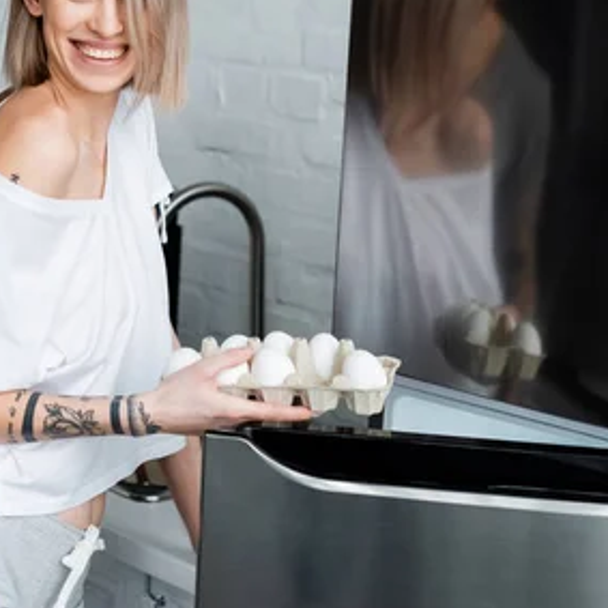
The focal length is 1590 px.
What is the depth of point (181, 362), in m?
1.39
